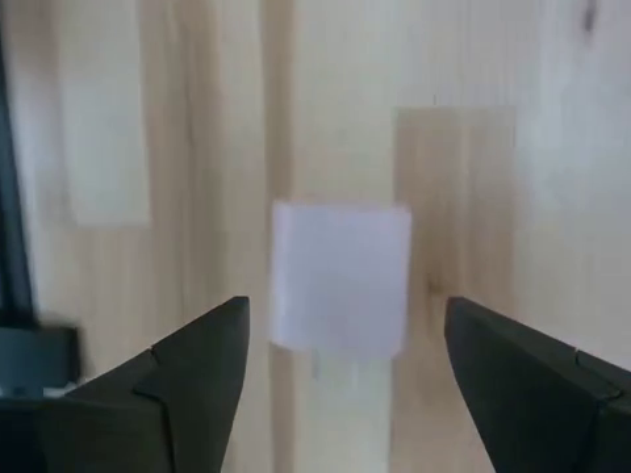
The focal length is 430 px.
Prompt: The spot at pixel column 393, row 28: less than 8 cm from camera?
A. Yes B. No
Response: B

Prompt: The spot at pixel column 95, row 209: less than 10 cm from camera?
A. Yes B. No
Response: B

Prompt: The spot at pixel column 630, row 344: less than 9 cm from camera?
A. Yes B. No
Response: B

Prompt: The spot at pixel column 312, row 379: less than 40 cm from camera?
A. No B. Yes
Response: B

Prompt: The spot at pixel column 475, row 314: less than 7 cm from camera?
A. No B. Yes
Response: A

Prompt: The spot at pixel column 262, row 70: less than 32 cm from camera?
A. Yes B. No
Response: A

